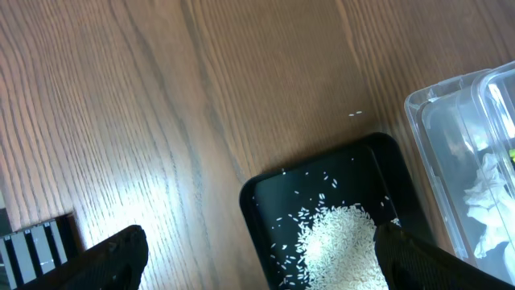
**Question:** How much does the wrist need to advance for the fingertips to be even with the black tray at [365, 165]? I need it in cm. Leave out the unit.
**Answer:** 20.7

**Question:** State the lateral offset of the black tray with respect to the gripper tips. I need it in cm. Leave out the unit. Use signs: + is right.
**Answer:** 13.2

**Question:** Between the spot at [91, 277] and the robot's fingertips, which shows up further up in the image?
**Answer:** the robot's fingertips

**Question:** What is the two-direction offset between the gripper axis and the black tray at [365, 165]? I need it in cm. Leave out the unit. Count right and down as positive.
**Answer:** 13.2, 9.1

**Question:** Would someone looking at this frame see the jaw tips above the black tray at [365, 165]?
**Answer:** no

